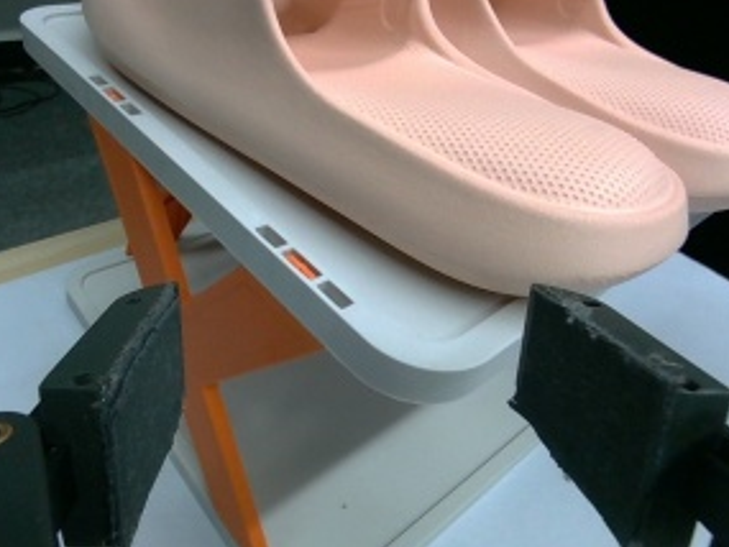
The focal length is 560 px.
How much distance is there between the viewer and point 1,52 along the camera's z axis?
1856 mm

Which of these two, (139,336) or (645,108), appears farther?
(645,108)

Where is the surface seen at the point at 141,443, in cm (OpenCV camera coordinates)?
(-3.2, 2.4, 7.5)

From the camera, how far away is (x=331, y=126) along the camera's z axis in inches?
5.89

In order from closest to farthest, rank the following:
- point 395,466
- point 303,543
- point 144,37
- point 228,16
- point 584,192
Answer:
point 584,192
point 228,16
point 144,37
point 303,543
point 395,466

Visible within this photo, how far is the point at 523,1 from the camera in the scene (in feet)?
0.917

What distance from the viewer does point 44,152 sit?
5.287ft

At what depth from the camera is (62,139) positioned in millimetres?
1682

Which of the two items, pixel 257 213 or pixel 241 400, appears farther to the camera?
pixel 241 400

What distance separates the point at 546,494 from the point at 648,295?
24.6 centimetres

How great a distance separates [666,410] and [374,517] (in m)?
0.226

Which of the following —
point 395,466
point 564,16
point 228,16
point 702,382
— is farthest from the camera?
point 395,466

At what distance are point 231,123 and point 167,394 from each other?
106mm

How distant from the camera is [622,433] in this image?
0.078 m

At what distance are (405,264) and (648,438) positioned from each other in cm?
9.0

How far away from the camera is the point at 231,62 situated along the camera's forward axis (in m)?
0.164

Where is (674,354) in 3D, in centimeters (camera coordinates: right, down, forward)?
(4.1, 1.1, 7.8)

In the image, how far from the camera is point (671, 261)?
0.543m

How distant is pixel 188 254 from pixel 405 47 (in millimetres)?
231

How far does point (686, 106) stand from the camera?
201 mm

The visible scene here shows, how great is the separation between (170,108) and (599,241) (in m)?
0.148

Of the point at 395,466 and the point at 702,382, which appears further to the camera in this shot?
the point at 395,466

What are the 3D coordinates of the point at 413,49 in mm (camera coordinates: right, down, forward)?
(17, -82, 208)
